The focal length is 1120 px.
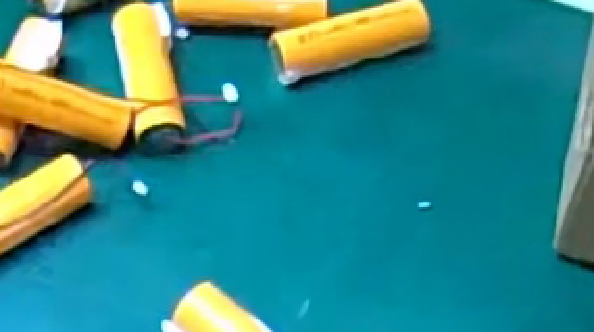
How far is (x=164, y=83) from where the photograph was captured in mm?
494

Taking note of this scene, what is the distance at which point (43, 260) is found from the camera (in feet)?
1.50

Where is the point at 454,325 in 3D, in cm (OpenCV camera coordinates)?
(6.3, 6.3, 44.4)

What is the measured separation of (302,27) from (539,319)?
0.17m

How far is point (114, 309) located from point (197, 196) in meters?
0.06

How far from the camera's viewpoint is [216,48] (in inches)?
20.60

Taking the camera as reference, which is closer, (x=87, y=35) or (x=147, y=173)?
(x=147, y=173)

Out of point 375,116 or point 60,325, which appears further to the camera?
point 375,116

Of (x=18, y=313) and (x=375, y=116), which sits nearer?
(x=18, y=313)

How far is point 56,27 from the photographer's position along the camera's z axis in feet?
1.64

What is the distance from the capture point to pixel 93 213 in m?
0.47

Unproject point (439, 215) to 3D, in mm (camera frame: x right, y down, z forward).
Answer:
(60, 21, 469)

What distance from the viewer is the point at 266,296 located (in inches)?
17.70

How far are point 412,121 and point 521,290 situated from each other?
93 millimetres

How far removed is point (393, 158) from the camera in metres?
0.49

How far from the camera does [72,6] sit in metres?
0.52

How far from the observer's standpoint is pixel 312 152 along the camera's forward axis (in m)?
0.49

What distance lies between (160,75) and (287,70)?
2.22 inches

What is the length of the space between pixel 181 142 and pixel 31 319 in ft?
0.33

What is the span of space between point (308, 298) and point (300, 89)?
0.11 m

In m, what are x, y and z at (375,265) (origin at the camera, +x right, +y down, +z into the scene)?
(0.032, 0.041, 0.457)
